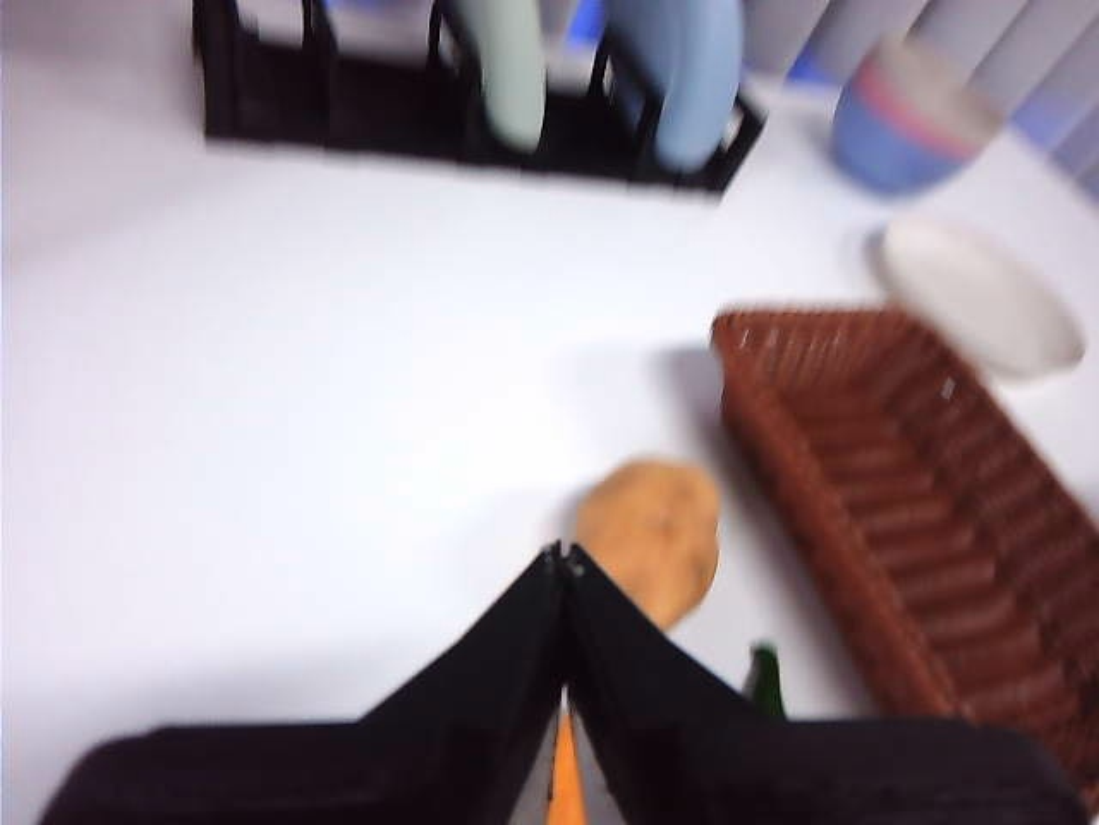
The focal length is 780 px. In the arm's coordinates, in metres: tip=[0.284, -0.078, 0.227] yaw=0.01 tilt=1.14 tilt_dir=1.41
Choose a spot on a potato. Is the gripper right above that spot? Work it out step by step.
Potato: at (649, 535)
Where the gripper would land: below the image
Offset right in the image ~ 0.090 m
Offset up in the image ~ 0.119 m
Image right, in the arm's axes = (cos(yaw), sin(yaw)) = (cos(0.01), sin(0.01)) = (1.000, 0.010)
Image up, in the arm's axes = (-sin(yaw), cos(yaw)) = (-0.010, 1.000)
Move = offset right * image right + offset up * image up = 0.090 * (1.000, 0.010) + 0.119 * (-0.010, 1.000) = (0.089, 0.120) m
Target = tip + move = (0.284, -0.078) + (0.089, 0.120) = (0.373, 0.042) m
Length of the move = sqrt(0.089**2 + 0.120**2) = 0.149 m
Lined up (within 0.02 m)? 0.149 >= 0.02, so no
